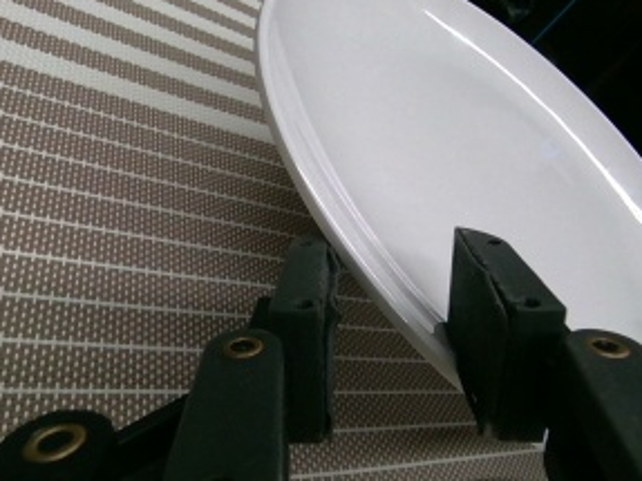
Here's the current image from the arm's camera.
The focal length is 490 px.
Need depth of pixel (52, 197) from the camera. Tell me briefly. 0.155 m, roughly.
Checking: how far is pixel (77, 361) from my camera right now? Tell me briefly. 0.132 m, roughly.
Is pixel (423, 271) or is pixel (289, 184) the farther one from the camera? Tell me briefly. That would be pixel (289, 184).
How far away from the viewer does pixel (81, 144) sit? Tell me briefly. 0.172 m.
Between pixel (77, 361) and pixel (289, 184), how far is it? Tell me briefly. Somewhere around 0.114 m.
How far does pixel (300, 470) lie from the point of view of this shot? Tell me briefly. About 0.145 m from the camera.
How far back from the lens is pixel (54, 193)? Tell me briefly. Looks like 0.156 m.
